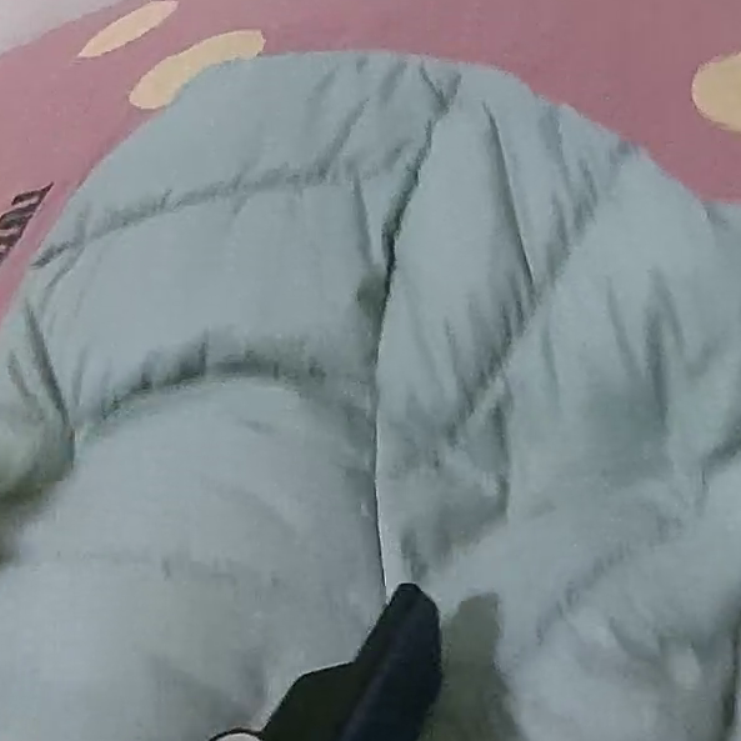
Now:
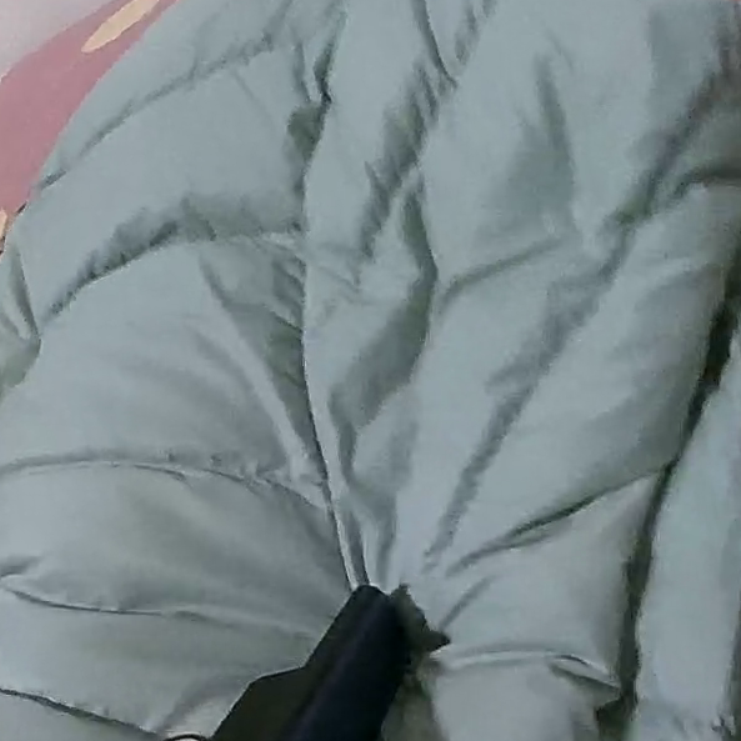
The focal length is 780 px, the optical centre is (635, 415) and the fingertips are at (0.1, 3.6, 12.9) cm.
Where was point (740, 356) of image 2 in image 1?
out of view
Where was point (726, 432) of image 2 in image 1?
out of view
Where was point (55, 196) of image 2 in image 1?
[78, 268]
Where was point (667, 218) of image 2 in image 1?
out of view
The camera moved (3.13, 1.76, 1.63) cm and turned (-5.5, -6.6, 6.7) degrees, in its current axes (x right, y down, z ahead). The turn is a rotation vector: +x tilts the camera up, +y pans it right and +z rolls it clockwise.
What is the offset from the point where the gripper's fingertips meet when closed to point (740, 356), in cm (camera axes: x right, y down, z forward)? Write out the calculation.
Same point in image 1: out of view, so can't triangulate
Estimated depth ≈ 12.7 cm
Right of the camera = (x - centre x) · depth / focal length = (740 - 635) · 12.7 / 780 = 1.7 cm
Down from the camera = (y - centre y) · depth / focal length = (356 - 415) · 12.7 / 780 = -1.0 cm
Offset = (right, down, depth) - fingertips = (1.7, -1.0, 12.7) - (0.1, 3.6, 12.9) = (1.6, -4.6, -0.2) cm
Between the fingers? no
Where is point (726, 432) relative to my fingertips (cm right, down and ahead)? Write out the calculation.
Same point in image 1: out of view, so can't triangulate
Estimated depth ≈ 12.0 cm
Right of the camera = (x - centre x) · depth / focal length = (726 - 635) · 12.0 / 780 = 1.4 cm
Down from the camera = (y - centre y) · depth / focal length = (432 - 415) · 12.0 / 780 = 0.3 cm
Offset = (right, down, depth) - fingertips = (1.4, 0.3, 12.0) - (0.1, 3.6, 12.9) = (1.3, -3.3, -0.9) cm
Between the fingers? no
